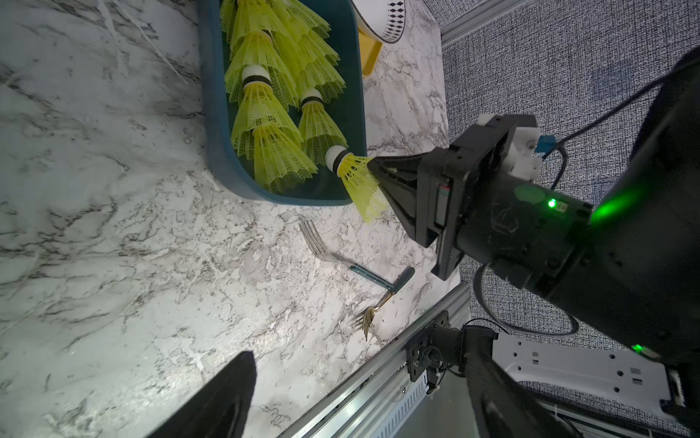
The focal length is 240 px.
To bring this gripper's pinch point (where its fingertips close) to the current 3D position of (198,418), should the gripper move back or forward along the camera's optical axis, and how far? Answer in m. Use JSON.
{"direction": "back", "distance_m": 0.033}

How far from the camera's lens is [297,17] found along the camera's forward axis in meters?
0.247

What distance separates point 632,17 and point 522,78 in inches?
8.12

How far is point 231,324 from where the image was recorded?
22.7 cm

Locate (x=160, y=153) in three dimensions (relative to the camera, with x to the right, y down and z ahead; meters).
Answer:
(-0.155, -0.051, 0.193)

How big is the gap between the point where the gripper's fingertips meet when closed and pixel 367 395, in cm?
33.2

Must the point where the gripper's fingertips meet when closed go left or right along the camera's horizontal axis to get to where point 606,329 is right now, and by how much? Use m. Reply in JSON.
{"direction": "right", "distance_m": 0.114}

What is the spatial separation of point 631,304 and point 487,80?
79.5 centimetres

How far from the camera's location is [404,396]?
0.438 m

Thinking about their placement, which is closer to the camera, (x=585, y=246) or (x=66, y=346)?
(x=585, y=246)

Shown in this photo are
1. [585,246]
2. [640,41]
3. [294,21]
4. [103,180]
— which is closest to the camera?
[585,246]

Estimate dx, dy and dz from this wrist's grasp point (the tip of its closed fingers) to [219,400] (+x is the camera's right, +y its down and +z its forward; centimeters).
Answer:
(-4.0, -0.2, -2.4)

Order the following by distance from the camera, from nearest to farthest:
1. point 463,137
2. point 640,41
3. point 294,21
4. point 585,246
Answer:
point 585,246
point 463,137
point 294,21
point 640,41

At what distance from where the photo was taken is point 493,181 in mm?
141

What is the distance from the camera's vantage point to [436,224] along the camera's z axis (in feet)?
0.517

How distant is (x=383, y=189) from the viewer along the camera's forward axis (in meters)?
0.191

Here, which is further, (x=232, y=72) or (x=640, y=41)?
(x=640, y=41)

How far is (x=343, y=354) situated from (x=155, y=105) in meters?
0.324

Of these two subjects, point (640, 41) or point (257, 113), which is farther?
point (640, 41)

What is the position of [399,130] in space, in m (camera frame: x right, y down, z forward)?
(0.086, -0.174, 0.491)

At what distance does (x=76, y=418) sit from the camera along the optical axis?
153 millimetres

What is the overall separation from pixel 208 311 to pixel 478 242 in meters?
0.221

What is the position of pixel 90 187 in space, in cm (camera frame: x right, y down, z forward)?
(-17.8, -2.3, 16.3)

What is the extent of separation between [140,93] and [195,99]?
0.038 meters

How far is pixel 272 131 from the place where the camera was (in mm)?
225

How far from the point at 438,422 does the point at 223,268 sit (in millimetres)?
582

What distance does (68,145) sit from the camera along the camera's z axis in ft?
0.515
